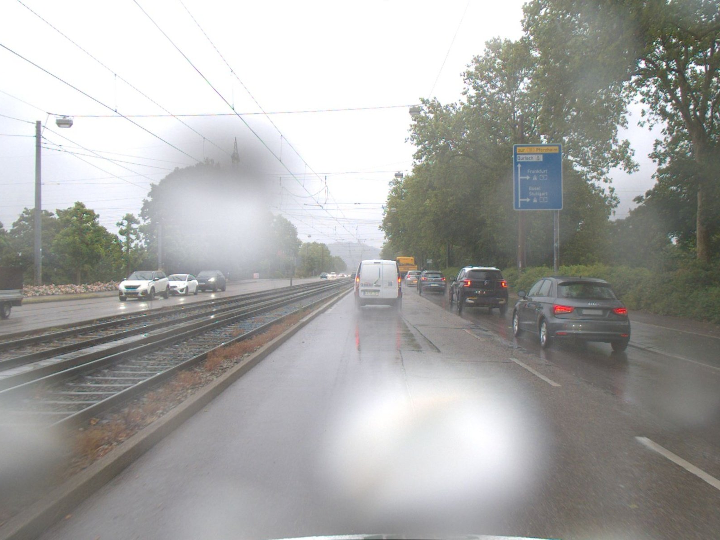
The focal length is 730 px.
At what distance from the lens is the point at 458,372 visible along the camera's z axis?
10857mm

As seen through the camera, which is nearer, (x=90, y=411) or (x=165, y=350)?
(x=90, y=411)

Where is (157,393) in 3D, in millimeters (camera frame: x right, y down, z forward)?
(-2588, 1500, 9378)

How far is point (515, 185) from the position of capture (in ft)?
128

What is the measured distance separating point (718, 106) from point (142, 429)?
29026mm

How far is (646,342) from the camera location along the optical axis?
1332cm

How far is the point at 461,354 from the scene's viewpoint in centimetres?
1301

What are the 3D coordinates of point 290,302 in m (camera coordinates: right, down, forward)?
(-3.43, 1.53, 36.20)

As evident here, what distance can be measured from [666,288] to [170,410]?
20.1m

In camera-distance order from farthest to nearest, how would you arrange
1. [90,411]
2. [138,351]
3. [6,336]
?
1. [6,336]
2. [138,351]
3. [90,411]

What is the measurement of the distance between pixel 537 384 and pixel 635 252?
37.2 meters

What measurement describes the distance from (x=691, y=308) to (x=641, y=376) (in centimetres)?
971

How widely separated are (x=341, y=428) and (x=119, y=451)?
7.12 feet

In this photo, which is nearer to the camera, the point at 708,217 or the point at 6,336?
the point at 6,336

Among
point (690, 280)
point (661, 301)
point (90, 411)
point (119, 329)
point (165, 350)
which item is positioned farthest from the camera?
point (661, 301)

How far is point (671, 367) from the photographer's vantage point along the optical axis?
40.7 feet

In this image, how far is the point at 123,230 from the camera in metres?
68.7

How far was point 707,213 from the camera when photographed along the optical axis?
72.8ft

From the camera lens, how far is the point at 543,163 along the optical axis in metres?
38.9

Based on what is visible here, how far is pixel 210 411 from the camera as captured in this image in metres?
7.84

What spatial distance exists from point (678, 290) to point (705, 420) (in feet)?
54.9

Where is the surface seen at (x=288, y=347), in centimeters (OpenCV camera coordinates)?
(-137, 142, 1396)

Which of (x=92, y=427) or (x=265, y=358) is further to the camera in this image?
(x=265, y=358)
